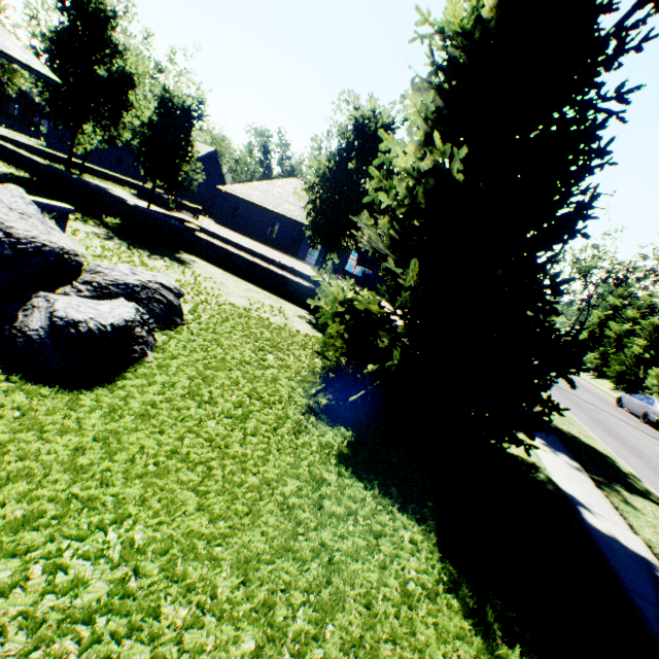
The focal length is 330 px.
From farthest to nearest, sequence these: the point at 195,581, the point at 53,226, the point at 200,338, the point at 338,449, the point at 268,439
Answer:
1. the point at 200,338
2. the point at 53,226
3. the point at 338,449
4. the point at 268,439
5. the point at 195,581

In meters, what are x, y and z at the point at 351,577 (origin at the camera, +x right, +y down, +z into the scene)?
(0.18, 2.01, 2.67)

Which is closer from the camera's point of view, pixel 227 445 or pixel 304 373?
pixel 227 445

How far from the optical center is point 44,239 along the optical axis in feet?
13.3

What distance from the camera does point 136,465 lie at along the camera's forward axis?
2.88 m

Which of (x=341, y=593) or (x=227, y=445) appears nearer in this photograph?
(x=341, y=593)

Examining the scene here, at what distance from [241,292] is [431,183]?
23.7 ft

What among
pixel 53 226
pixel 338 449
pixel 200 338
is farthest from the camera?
pixel 200 338

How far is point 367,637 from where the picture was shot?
2289 mm

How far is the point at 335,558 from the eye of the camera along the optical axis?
2797mm

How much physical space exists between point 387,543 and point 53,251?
5.08 m

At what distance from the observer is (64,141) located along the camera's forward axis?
136 feet

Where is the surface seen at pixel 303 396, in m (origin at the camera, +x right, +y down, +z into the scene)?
(-0.42, 1.08, 5.29)

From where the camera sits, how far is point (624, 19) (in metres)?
4.83

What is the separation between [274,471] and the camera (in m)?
3.48

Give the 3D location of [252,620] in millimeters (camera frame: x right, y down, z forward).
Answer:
(-494, 1874, 2123)

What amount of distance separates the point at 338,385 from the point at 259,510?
2.73 metres

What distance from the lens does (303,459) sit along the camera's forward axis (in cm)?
382

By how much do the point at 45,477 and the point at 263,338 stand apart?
16.1ft

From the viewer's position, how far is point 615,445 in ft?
37.2

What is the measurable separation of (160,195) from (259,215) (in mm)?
10335

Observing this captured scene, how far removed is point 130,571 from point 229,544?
658 millimetres
